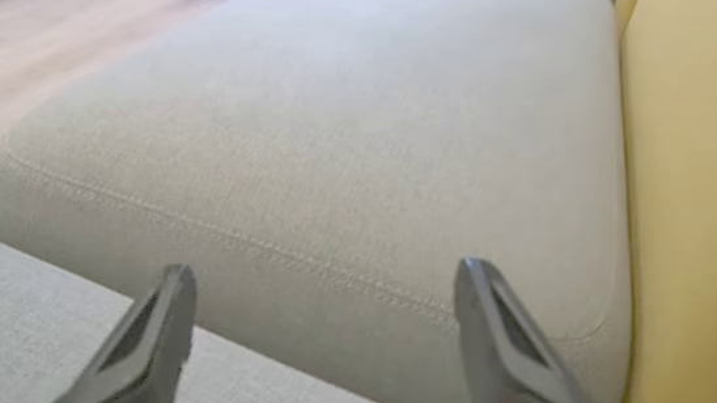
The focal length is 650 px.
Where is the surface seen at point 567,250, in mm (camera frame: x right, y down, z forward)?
(163, 39, 516)

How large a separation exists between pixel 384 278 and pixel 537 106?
0.347m

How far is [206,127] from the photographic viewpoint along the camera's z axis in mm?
554

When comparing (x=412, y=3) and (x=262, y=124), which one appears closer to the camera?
(x=262, y=124)

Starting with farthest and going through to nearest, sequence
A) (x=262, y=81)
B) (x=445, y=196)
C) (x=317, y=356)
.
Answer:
(x=262, y=81) > (x=445, y=196) > (x=317, y=356)

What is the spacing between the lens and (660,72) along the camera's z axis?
798 millimetres

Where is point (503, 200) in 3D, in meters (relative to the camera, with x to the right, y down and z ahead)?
(0.119, 0.000, 0.543)

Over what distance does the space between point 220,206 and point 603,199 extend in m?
0.348

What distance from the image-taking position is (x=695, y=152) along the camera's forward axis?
0.547 meters

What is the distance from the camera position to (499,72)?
2.525ft

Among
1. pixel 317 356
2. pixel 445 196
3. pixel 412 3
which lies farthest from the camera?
pixel 412 3

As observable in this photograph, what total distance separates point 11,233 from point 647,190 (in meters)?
0.583

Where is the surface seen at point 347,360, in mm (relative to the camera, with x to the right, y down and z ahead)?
(-8, 115, 464)

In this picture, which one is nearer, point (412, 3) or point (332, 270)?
point (332, 270)

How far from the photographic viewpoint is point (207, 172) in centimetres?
51.4

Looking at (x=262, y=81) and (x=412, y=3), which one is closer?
(x=262, y=81)

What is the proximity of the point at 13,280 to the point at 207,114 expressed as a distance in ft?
0.830

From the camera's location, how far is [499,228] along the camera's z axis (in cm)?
51.1

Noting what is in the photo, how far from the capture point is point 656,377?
0.461 meters

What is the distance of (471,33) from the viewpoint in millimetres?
870

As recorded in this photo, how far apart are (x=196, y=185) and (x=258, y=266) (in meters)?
0.086

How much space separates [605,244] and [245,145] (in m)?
0.310

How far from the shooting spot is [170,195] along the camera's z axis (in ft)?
1.640
